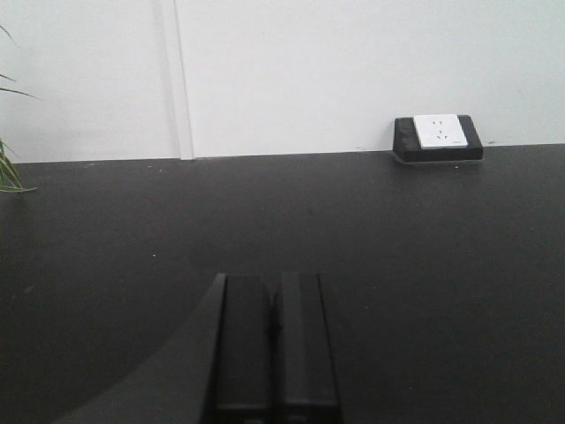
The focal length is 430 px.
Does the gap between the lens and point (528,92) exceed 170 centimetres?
no
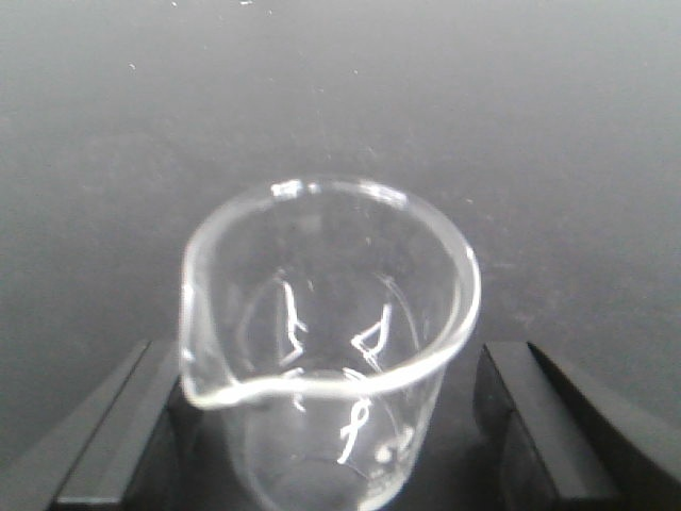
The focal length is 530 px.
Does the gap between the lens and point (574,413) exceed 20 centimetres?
no
